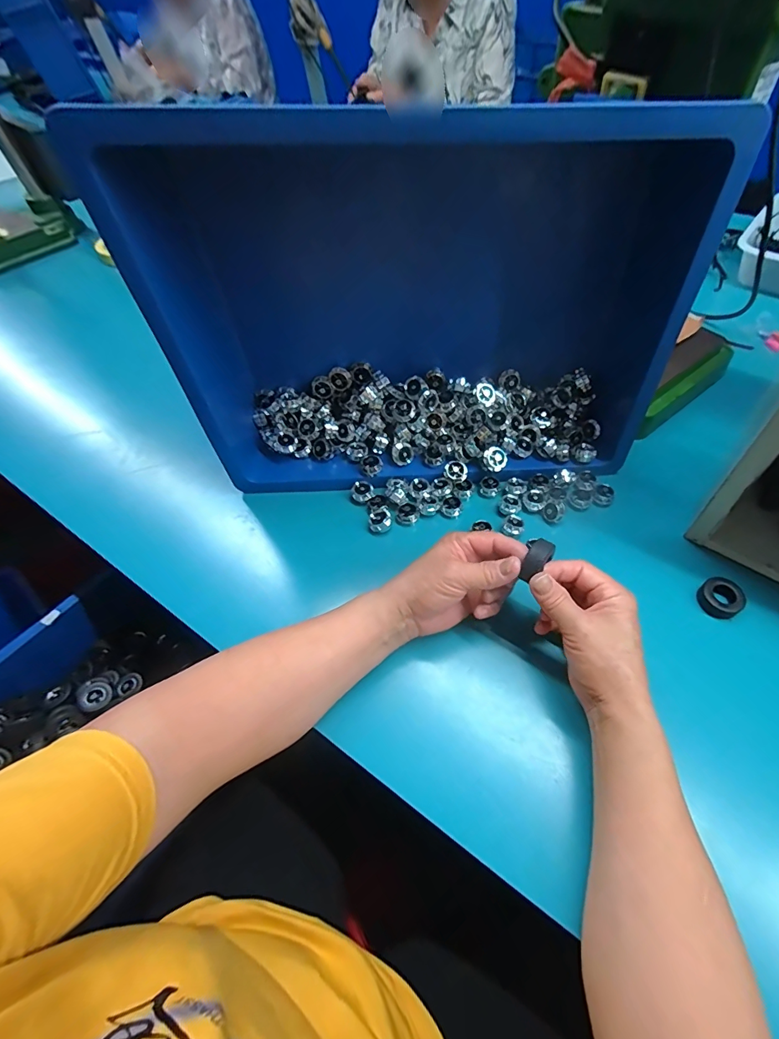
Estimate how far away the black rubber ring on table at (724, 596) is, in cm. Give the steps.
Endpoints: (696, 598), (746, 598)
Real size ≈ 4.8 cm
Size in pixels = 746 - 696 = 50 px
Focal length ≈ 430 px
Depth = focal length × real size / size in pixels = 430 × 4.8 / 50 = 41.3 cm
